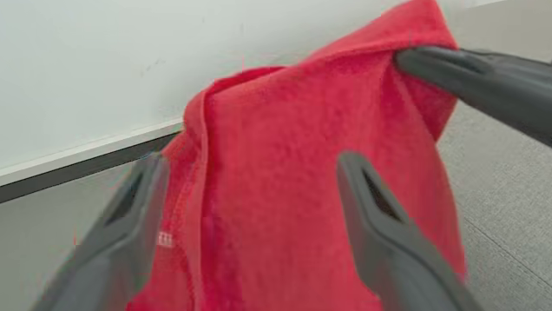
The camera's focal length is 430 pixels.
What's the depth of the spot at (498, 24) in this frame? No need to be exact. Reply in plain English.
In camera coordinates, the spot at (498, 24) has a depth of 29 inches.
How much depth separates the spot at (264, 234) from the spot at (526, 241)? No need to be exact. Reply in plain English.
Measured from the camera, the spot at (526, 241) sits behind the spot at (264, 234) by 10 inches.
Which has the lower depth value, the spot at (286, 207) or the spot at (11, 199)? Reply in plain English.
Between the spot at (286, 207) and the spot at (11, 199), the lens is nearest to the spot at (286, 207).
Let me know the depth of the spot at (297, 122). No need to be exact. Reply in plain English.
Looking through the camera, the spot at (297, 122) is about 7 inches away.
From this vantage point, how far off is the spot at (312, 188)? No need to be exact. Reply in plain English.
The estimated depth of the spot at (312, 188) from the camera is 7 inches.
how far between the spot at (498, 24) and the spot at (297, 122)
No need to be exact. Reply in plain English.
The vector from the spot at (498, 24) to the spot at (297, 122) has a length of 28 inches.
